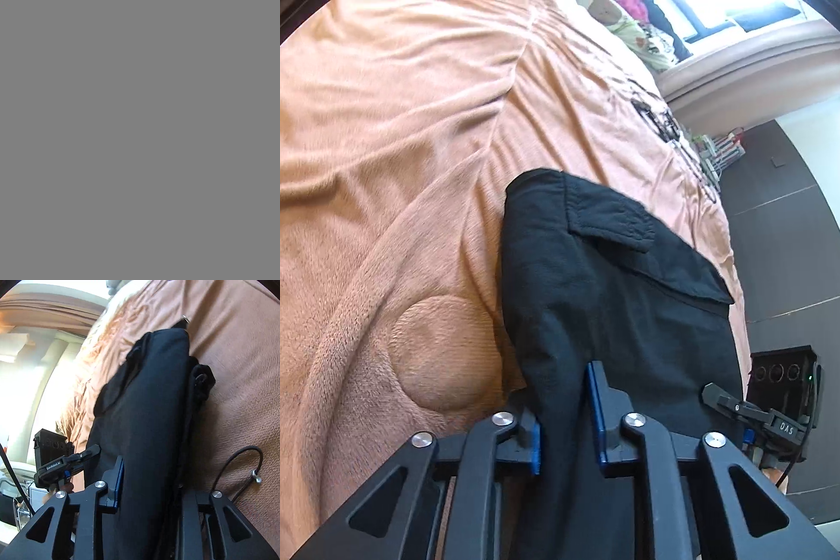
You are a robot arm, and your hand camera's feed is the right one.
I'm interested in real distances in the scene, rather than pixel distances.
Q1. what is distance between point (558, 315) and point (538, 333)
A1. 0.015 m

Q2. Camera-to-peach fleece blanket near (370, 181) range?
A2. 0.090 m

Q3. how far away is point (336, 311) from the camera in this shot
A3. 0.070 m

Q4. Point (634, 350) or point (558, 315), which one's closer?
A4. Point (558, 315)

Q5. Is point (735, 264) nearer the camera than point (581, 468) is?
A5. No

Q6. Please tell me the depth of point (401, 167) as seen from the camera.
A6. 0.103 m

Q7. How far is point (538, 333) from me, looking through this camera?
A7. 0.104 m

